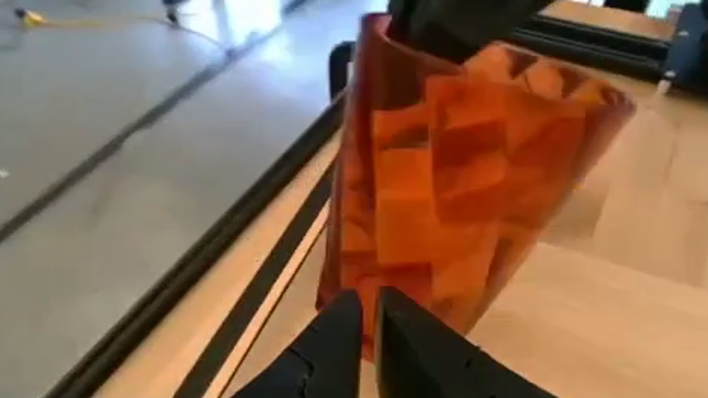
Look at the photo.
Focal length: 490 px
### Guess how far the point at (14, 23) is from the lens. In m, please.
Roughly 2.422 metres from the viewpoint.

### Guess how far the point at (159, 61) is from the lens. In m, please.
Roughly 2.169 metres from the viewpoint.

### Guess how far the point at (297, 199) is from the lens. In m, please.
Roughly 0.483 metres from the viewpoint.

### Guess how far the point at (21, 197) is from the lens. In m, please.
Roughly 1.575 metres from the viewpoint.

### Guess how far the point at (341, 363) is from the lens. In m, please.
Roughly 0.067 metres from the viewpoint.

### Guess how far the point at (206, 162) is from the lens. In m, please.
Roughly 1.708 metres from the viewpoint.

